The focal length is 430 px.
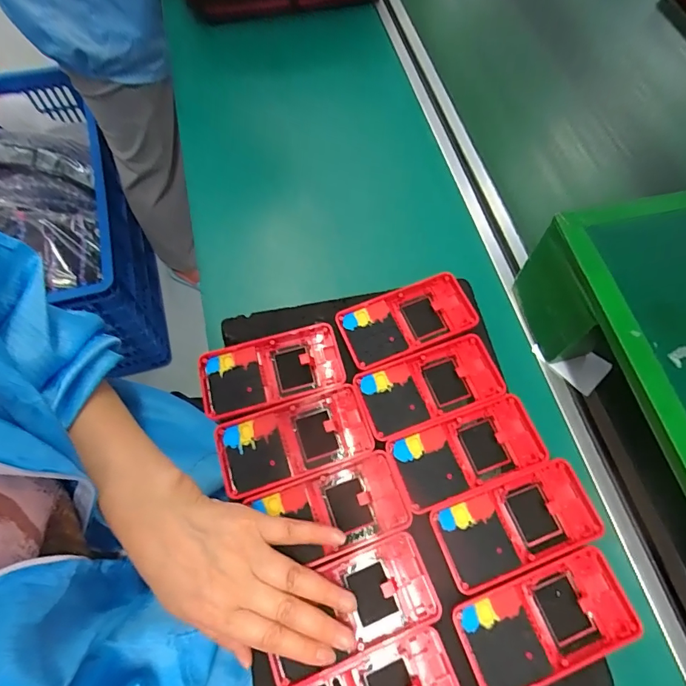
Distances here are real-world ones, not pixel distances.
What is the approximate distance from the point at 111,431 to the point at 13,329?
10.5 cm

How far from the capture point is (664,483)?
1.247ft

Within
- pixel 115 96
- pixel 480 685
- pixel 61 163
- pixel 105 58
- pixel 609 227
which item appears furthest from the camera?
pixel 61 163

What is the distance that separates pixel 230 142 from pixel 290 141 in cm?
15.1

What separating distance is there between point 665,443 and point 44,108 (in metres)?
1.523

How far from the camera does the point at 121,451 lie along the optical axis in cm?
33.2

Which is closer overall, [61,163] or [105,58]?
[105,58]

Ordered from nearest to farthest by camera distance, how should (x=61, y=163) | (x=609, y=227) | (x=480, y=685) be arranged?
(x=480, y=685) < (x=609, y=227) < (x=61, y=163)

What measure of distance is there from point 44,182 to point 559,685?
1.321m

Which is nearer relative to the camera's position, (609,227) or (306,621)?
(306,621)

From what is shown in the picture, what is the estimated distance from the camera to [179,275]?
132.9cm

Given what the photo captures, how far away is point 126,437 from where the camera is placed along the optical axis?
34.2 cm

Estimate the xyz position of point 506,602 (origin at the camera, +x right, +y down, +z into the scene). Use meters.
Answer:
(0.117, 0.186, 0.307)

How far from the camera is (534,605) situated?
31.3 cm

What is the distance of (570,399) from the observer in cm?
40.3

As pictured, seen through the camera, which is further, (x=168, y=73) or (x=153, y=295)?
(x=153, y=295)

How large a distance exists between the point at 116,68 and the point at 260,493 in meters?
0.753

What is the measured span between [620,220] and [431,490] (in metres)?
0.265

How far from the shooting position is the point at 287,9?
25.23 inches

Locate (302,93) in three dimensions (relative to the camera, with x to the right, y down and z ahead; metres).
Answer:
(-0.064, -0.394, 0.692)

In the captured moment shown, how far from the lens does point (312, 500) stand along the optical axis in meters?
0.344

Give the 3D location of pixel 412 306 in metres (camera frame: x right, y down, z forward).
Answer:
(0.068, -0.036, 0.423)

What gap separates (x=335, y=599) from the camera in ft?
0.988
